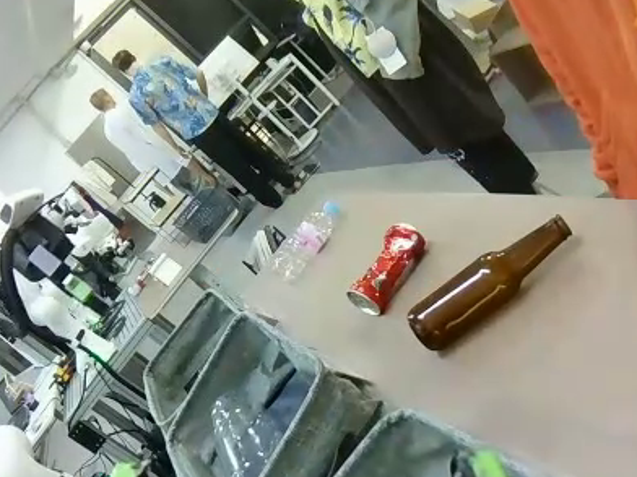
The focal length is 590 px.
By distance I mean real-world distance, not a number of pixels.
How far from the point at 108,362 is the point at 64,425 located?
34.4 centimetres

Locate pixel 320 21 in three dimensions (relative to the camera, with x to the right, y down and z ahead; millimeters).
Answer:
(11, -632, 1635)

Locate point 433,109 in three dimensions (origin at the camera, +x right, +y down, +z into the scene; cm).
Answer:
(31.5, -35.9, 158.0)

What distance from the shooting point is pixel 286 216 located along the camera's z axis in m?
4.38

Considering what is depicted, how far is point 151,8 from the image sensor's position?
5.44m

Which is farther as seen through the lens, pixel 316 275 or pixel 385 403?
pixel 316 275

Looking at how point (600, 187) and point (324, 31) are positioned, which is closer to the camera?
point (324, 31)

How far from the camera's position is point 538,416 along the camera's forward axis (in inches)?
17.90

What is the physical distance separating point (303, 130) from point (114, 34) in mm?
2140

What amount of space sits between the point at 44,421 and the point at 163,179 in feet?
9.02

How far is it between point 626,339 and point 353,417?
0.27 meters

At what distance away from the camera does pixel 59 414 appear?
2.24 m

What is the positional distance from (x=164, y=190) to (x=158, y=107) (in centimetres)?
66.3

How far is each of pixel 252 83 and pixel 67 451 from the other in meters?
3.81

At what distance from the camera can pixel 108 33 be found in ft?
17.52

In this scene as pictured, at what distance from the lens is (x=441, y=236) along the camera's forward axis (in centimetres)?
78.4

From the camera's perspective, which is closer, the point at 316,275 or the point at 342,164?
the point at 316,275

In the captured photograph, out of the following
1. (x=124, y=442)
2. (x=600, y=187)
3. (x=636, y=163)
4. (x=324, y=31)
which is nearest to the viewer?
(x=636, y=163)

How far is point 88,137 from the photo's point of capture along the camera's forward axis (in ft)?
17.46

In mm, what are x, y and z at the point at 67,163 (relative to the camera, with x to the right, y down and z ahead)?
(-2397, -769, 5282)

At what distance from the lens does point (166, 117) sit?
431.8cm

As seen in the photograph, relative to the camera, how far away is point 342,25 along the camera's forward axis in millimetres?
1549

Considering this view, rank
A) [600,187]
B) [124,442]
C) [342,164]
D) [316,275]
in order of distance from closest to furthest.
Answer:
[316,275] < [600,187] < [124,442] < [342,164]
